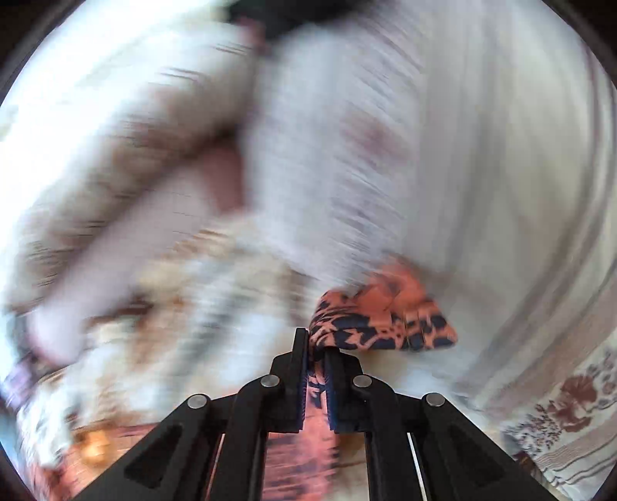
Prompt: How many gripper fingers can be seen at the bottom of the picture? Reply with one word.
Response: Two

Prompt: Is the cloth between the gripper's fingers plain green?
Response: No, it is orange-red with dark markings.

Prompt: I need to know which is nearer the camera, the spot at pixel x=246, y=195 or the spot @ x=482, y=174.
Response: The spot @ x=482, y=174 is closest.

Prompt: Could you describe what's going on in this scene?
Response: A black gripper is holding a piece of orange-red cloth with dark patches. Behind it is a blurry jumble of soft fabric items, mostly white, cream and beige, some with stripes or patterns. More orange-red fabric lies toward the bottom.

